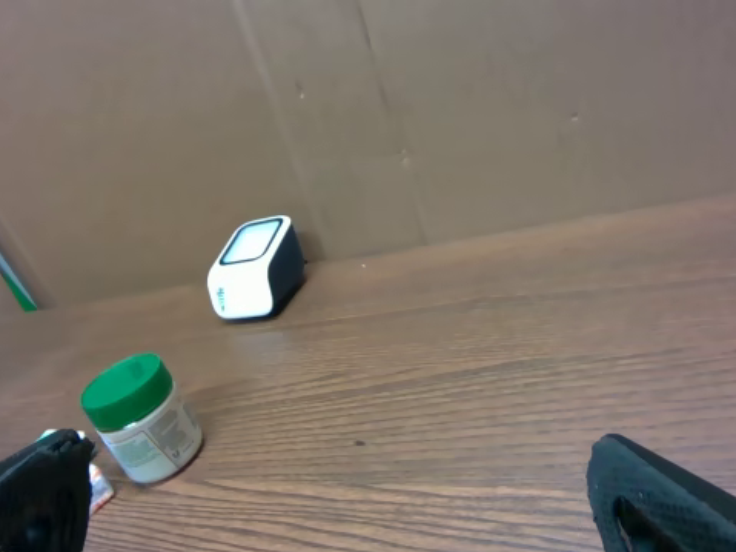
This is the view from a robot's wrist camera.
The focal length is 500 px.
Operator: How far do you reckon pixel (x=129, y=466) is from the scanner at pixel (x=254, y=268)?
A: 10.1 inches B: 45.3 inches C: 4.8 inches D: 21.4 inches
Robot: A
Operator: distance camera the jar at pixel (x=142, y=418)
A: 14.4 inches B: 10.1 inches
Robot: A
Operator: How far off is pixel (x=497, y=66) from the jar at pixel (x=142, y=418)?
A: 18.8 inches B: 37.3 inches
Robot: A
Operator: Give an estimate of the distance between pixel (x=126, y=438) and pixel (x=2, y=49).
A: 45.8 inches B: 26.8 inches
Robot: B
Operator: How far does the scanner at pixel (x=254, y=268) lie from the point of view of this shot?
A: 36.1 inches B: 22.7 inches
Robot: B
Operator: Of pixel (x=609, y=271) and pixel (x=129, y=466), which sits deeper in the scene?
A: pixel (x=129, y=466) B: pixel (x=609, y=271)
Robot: B
